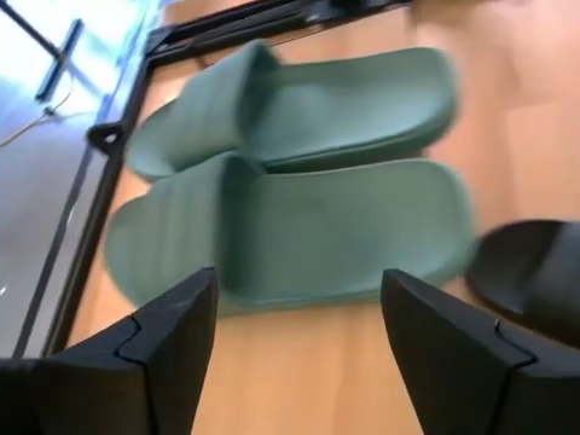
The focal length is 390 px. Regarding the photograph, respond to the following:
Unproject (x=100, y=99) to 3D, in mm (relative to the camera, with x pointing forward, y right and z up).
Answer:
(2194, -1096, 682)

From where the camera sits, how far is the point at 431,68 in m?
0.262

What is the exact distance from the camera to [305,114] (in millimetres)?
281

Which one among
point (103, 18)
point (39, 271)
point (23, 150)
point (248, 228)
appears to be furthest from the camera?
point (103, 18)

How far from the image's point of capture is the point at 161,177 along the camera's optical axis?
0.289 meters

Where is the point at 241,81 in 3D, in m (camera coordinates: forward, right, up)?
(0.270, -0.034, 0.094)

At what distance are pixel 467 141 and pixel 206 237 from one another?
1.032ft

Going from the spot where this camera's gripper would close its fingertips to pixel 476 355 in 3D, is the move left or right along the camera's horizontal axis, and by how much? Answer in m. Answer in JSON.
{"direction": "right", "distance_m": 0.029}

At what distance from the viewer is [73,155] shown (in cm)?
206.4

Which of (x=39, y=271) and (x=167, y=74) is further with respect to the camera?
(x=39, y=271)

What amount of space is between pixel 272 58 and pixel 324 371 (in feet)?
0.924

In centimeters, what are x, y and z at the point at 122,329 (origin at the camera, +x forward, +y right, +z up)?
(6.7, -3.0, -2.0)

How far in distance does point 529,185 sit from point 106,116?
2168mm

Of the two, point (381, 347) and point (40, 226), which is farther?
point (40, 226)

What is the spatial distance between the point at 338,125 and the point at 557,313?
20.8 centimetres

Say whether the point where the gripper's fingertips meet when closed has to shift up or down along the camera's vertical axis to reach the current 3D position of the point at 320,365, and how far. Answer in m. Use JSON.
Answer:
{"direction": "down", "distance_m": 0.121}

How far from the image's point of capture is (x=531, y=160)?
0.394m

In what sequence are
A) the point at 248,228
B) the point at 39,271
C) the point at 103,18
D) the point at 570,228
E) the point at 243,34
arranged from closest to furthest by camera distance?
the point at 248,228 < the point at 570,228 < the point at 243,34 < the point at 39,271 < the point at 103,18

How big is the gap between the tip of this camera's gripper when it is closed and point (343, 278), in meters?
0.116

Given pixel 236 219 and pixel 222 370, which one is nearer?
pixel 236 219

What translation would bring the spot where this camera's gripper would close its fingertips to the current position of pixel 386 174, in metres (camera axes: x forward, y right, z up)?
(0.118, 0.051, 0.045)

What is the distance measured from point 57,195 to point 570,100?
7.103 ft

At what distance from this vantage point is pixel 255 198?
0.258 metres

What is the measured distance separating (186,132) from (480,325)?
0.247 m

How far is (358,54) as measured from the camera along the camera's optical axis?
0.532 m

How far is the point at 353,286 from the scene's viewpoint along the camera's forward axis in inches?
8.58

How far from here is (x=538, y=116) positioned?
410 mm
